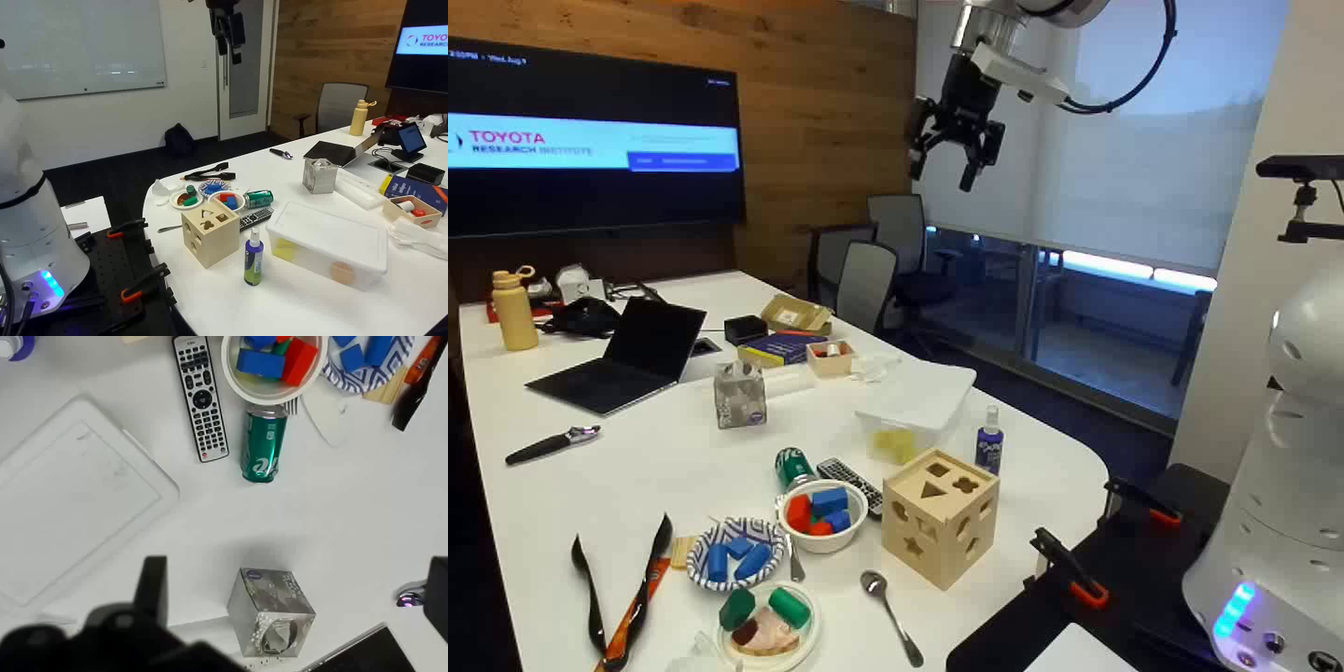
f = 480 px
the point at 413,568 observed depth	104.6 cm.
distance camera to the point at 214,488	84.1 cm.
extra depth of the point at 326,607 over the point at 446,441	15.0 cm.
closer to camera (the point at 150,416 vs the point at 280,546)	The point at 150,416.
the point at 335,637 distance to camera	110.6 cm.
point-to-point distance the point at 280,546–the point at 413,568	32.2 cm.
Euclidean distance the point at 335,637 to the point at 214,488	50.8 cm.
